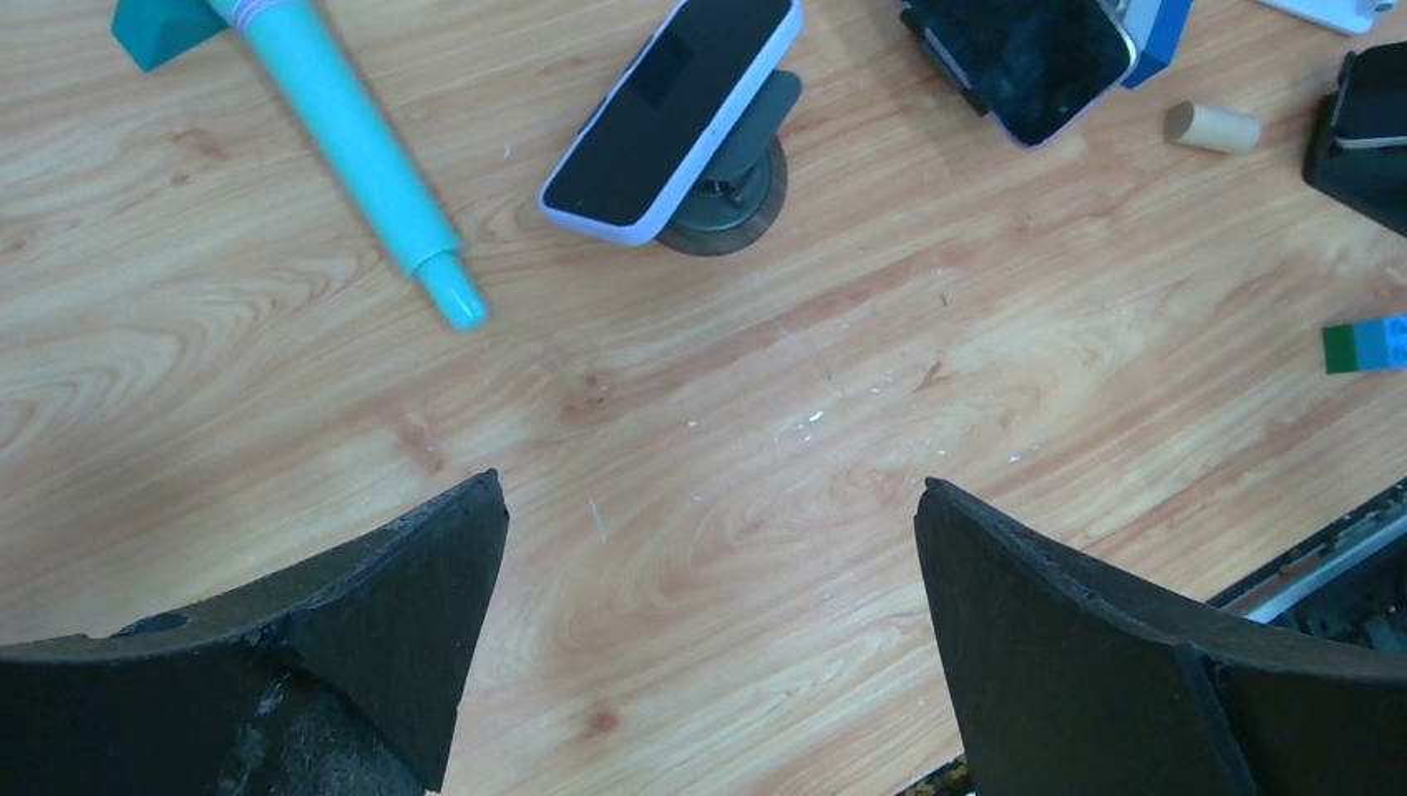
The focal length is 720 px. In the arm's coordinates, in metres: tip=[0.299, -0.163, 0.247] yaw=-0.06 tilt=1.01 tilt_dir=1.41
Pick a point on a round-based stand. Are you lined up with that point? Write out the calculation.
Round-based stand: at (730, 208)
Going straight down, the gripper lands at: (633, 484)
Gap right in the picture ≈ 0.046 m
Gap up in the picture ≈ 0.149 m
Picture right, in the arm's axes = (cos(yaw), sin(yaw)) = (cos(-0.06), sin(-0.06)) = (0.998, -0.060)
Picture up, in the arm's axes = (-sin(yaw), cos(yaw)) = (0.060, 0.998)
Move = gap right × picture right + gap up × picture up = 0.046 × (0.998, -0.060) + 0.149 × (0.060, 0.998) = (0.055, 0.146) m
Target = tip + move = (0.299, -0.163) + (0.055, 0.146) = (0.354, -0.017) m
Distance to move = √(0.055² + 0.146²) = 0.156 m
Lined up (within 0.02 m)? 0.156 ≥ 0.02, so no
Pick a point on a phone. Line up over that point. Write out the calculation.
Phone: at (652, 133)
Going straight down, the gripper lands at: (633, 484)
Gap right in the picture ≈ -0.001 m
Gap up in the picture ≈ 0.162 m
Picture right, in the arm's axes = (cos(yaw), sin(yaw)) = (cos(-0.06), sin(-0.06)) = (0.998, -0.060)
Picture up, in the arm's axes = (-sin(yaw), cos(yaw)) = (0.060, 0.998)
Move = gap right × picture right + gap up × picture up = -0.001 × (0.998, -0.060) + 0.162 × (0.060, 0.998) = (0.009, 0.162) m
Target = tip + move = (0.299, -0.163) + (0.009, 0.162) = (0.308, -0.001) m
Distance to move = √(0.009² + 0.162²) = 0.162 m
Lined up before moving (within 0.02 m)? 0.162 ≥ 0.02, so no
